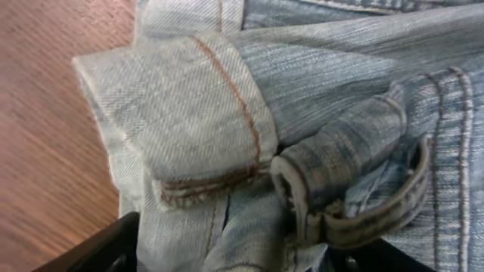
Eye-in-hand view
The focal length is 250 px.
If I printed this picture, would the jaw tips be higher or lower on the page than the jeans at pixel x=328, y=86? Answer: Lower
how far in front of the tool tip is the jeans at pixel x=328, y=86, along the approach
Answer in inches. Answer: 0.4 inches
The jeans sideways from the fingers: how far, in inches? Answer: Right by 1.2 inches
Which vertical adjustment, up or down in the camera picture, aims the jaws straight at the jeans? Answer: Up
